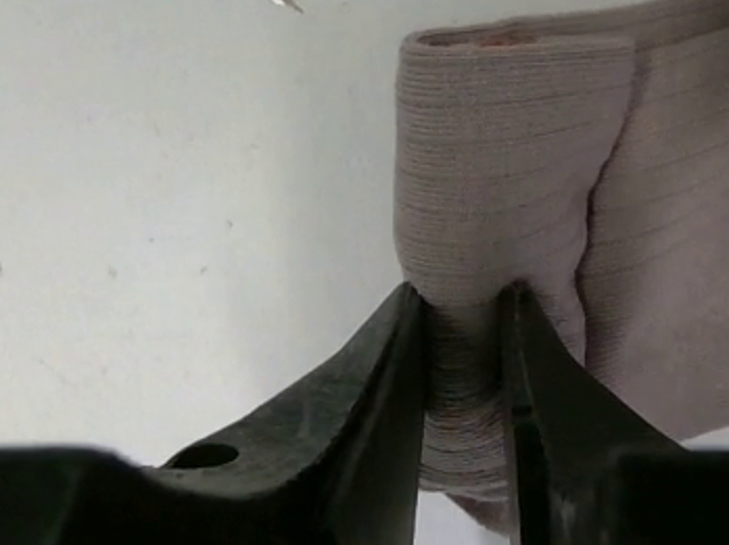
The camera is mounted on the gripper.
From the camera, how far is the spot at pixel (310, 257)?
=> around 0.177 metres
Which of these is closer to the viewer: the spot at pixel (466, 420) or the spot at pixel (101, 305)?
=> the spot at pixel (466, 420)
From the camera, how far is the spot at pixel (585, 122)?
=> around 0.134 metres
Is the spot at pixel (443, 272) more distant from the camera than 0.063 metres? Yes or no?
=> yes
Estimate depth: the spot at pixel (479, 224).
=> around 0.135 metres
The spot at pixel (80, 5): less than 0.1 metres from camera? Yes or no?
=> no
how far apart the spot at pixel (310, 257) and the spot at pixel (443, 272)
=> around 0.045 metres
